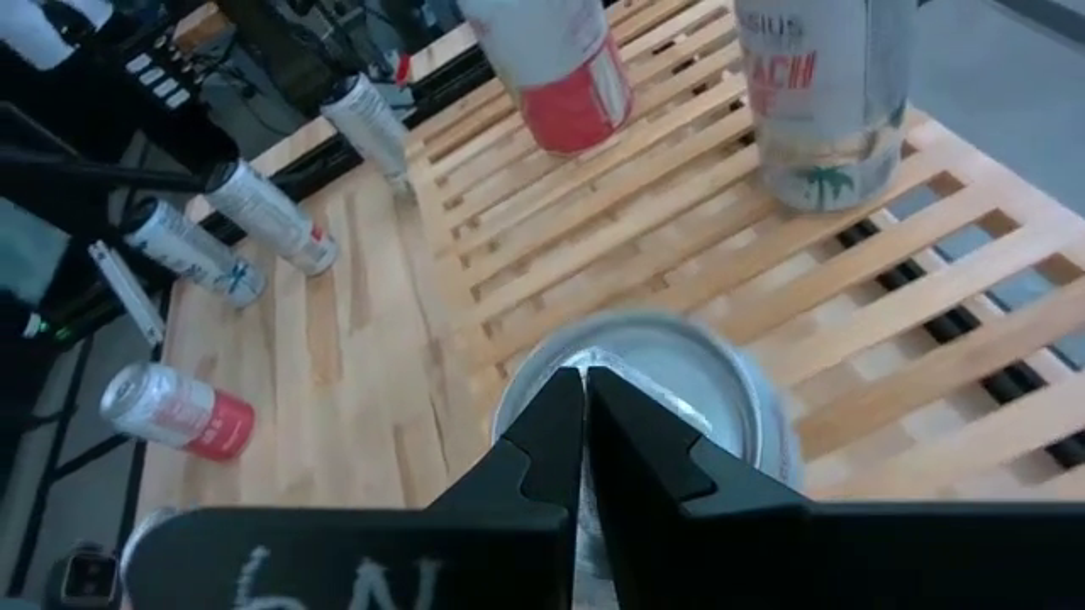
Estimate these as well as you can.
> Width across the white can at (246, 197), please.
5.6 centimetres
> Width across the silver-and-red soda can at (163, 407), please.
6.3 centimetres
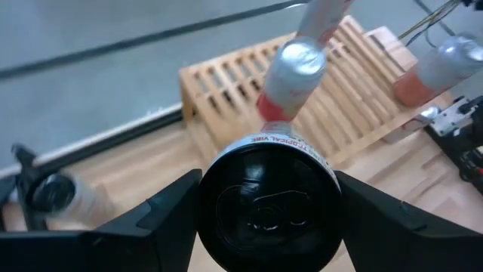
> Width across the canned beverage at (296, 71), please.
5.8 centimetres
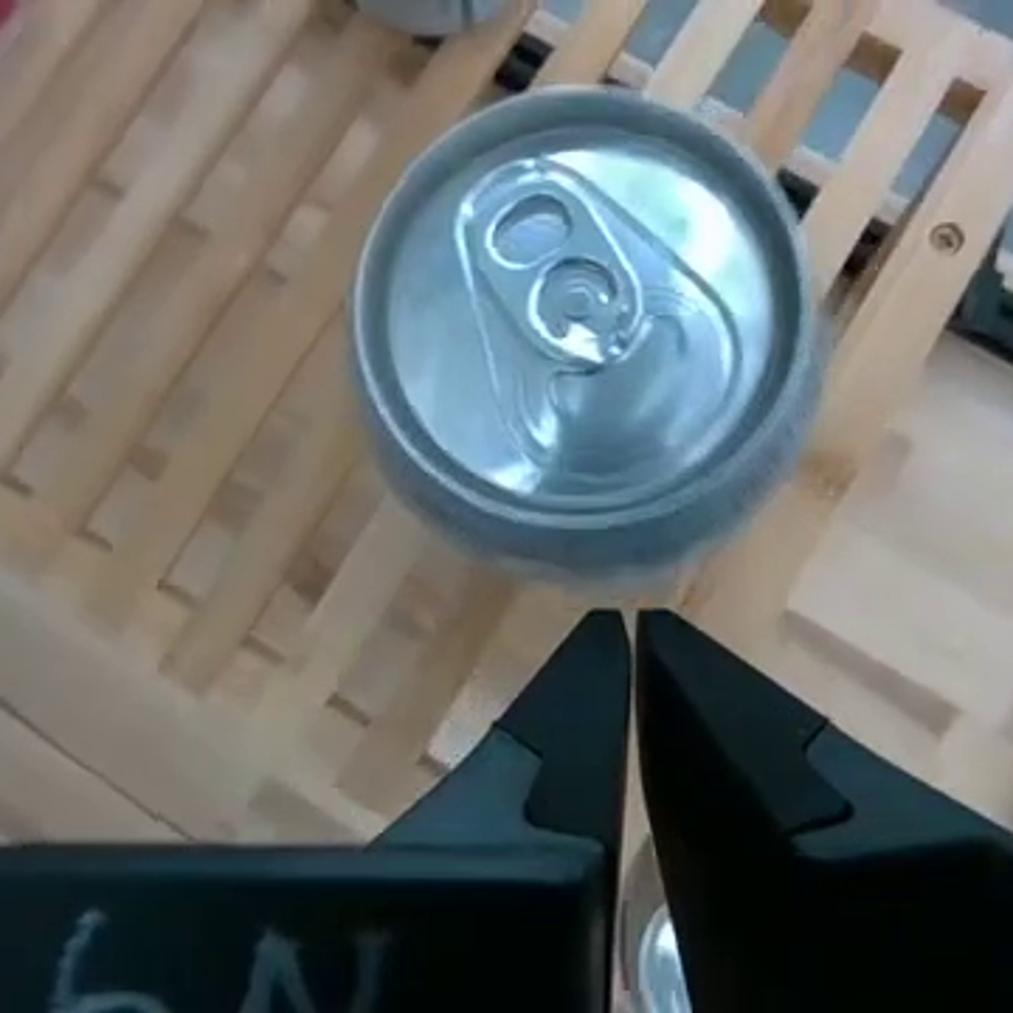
> Width across the can at (592, 341), please.
5.6 centimetres
